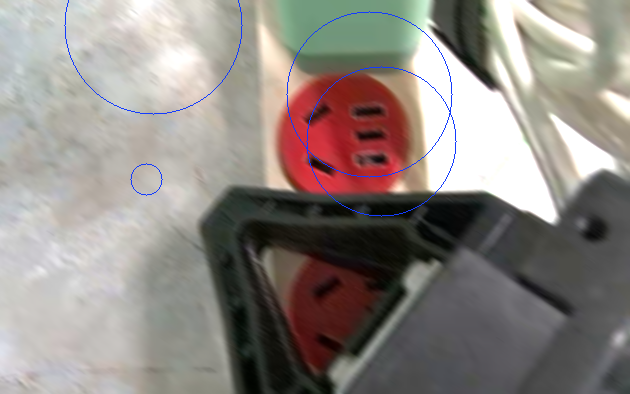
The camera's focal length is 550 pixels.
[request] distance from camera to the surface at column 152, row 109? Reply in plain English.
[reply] Approximately 7.7 inches.
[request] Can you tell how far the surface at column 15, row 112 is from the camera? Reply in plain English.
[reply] That's 8.0 inches.
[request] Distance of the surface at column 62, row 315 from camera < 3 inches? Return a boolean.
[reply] false
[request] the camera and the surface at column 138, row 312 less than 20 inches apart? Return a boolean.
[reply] true
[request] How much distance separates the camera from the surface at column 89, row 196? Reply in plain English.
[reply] It's 7.7 inches away.
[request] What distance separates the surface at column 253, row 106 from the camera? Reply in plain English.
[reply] The camera is 7.6 inches from the surface at column 253, row 106.
